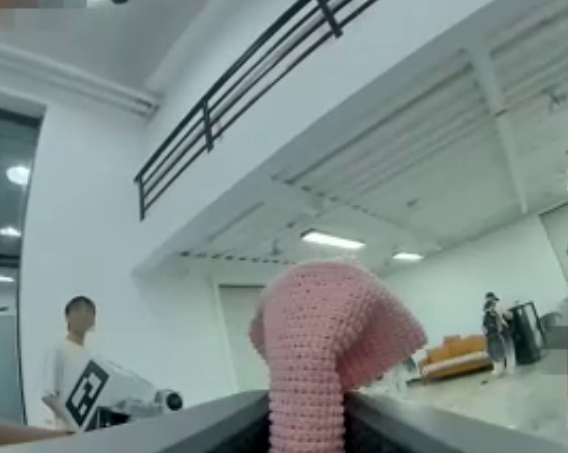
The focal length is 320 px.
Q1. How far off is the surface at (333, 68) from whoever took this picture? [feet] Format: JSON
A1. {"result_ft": 6.3}

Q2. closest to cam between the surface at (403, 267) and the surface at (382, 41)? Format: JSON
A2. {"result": "surface at (382, 41)"}

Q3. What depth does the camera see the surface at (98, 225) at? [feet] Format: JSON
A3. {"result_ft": 11.5}

